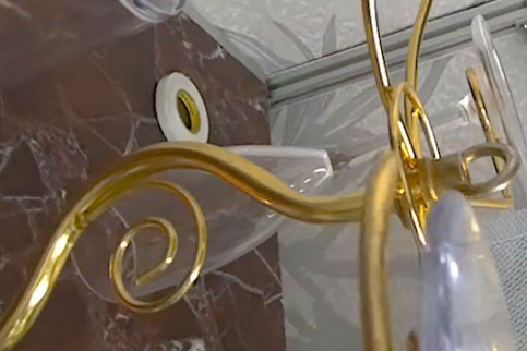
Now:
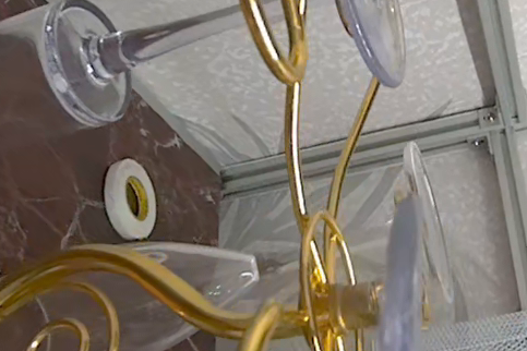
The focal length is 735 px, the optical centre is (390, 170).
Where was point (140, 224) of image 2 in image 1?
[194, 137]
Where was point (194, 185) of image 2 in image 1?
[242, 96]
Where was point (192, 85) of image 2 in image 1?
out of view
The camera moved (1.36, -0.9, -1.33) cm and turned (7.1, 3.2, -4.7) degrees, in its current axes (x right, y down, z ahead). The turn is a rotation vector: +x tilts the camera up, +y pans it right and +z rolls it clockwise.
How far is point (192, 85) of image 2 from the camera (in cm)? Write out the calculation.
Match in image 1: out of view, so can't triangulate
Depth: about 84.3 cm
